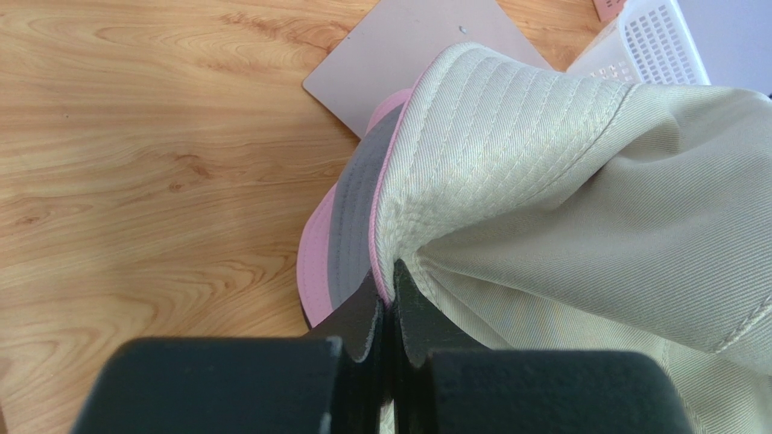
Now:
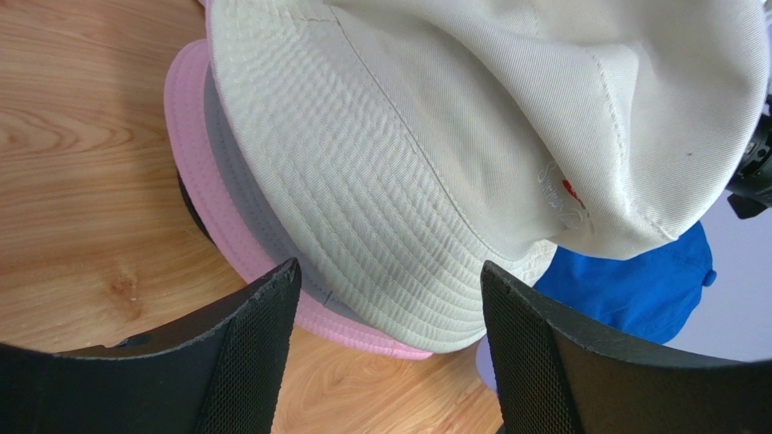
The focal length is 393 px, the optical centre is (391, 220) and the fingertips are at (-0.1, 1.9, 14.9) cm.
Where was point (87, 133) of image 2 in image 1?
[237, 278]
